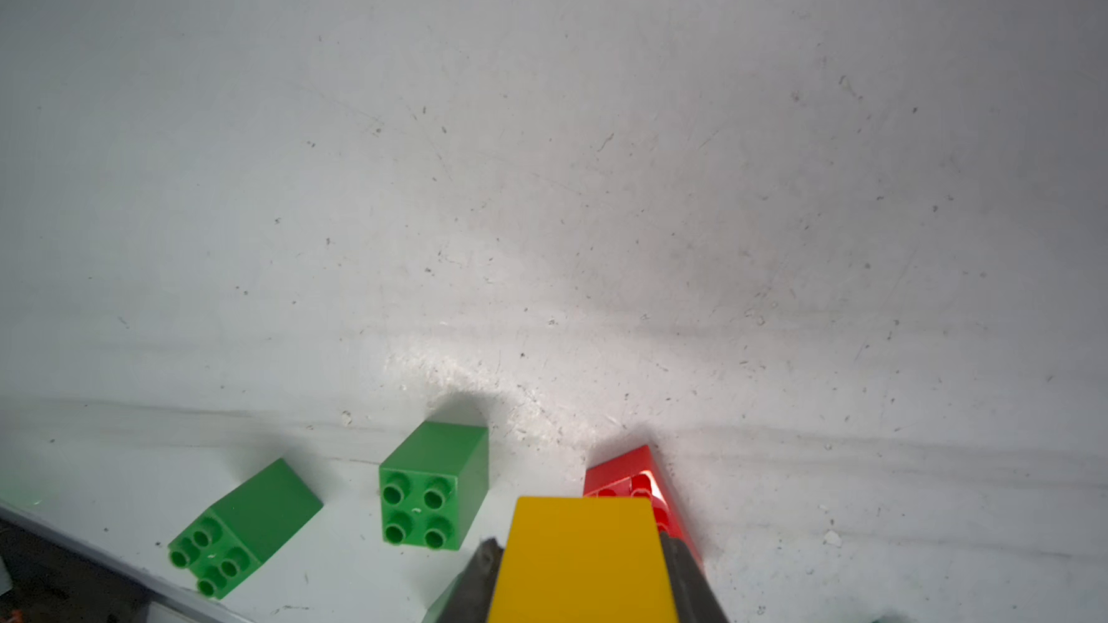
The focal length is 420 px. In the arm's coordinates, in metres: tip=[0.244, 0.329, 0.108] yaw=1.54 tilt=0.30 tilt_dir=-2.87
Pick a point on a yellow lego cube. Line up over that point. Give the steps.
Yellow lego cube: at (584, 592)
Where the gripper would land: (605, 408)
Offset right in the picture ≈ 0.002 m
Offset up in the picture ≈ 0.012 m, after correcting for the viewing angle (in raw pixels, the point is below the landing spot)
Picture right, in the arm's axes = (cos(yaw), sin(yaw)) = (cos(1.54), sin(1.54)) = (0.031, 1.000)
Picture up, in the arm's axes = (-sin(yaw), cos(yaw)) = (-1.000, 0.031)
Move = offset right × picture right + offset up × picture up = 0.002 × (0.031, 1.000) + 0.012 × (-1.000, 0.031) = (-0.012, 0.002) m
New position = tip + move = (0.244, 0.329) + (-0.012, 0.002) = (0.232, 0.331) m
Distance to move = √((-0.012)² + 0.002²) = 0.012 m
Lined up before the move (within 0.02 m)? 0.012 < 0.02, so yes
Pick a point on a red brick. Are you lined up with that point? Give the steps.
Red brick: at (639, 483)
Where the gripper would land: (605, 408)
Offset right in the picture ≈ 0.015 m
Offset up in the picture ≈ -0.025 m
Picture right, in the arm's axes = (cos(yaw), sin(yaw)) = (cos(1.54), sin(1.54)) = (0.031, 1.000)
Picture up, in the arm's axes = (-sin(yaw), cos(yaw)) = (-1.000, 0.031)
Move = offset right × picture right + offset up × picture up = 0.015 × (0.031, 1.000) + (-0.025) × (-1.000, 0.031) = (0.025, 0.014) m
New position = tip + move = (0.244, 0.329) + (0.025, 0.014) = (0.269, 0.343) m
Distance to move = √(0.025² + 0.014²) = 0.029 m
Lined up (within 0.02 m)? 0.029 ≥ 0.02, so no
